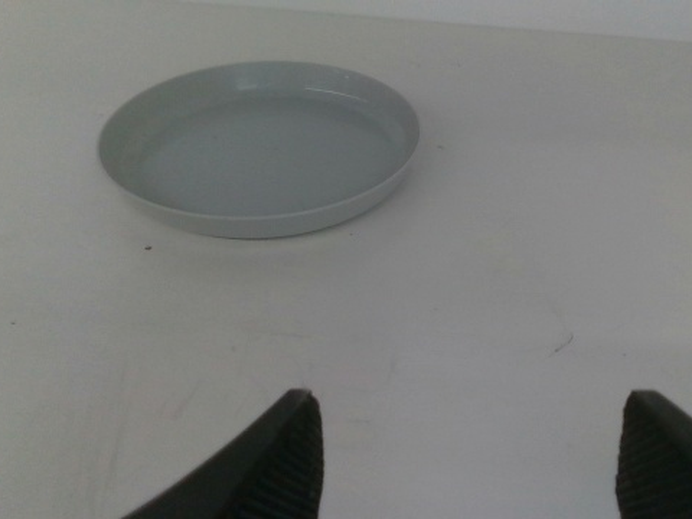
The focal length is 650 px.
Q: what's the side-to-side gap from the fingers to the grey-blue bowl at pixel <257, 144>
A) left 4.9 inches
B) right 4.9 inches
A: A
Q: At what distance from the camera does the grey-blue bowl at pixel <257, 144> appear?
A) 62.9 inches
B) 16.2 inches
C) 8.2 inches
D) 32.0 inches
A: B
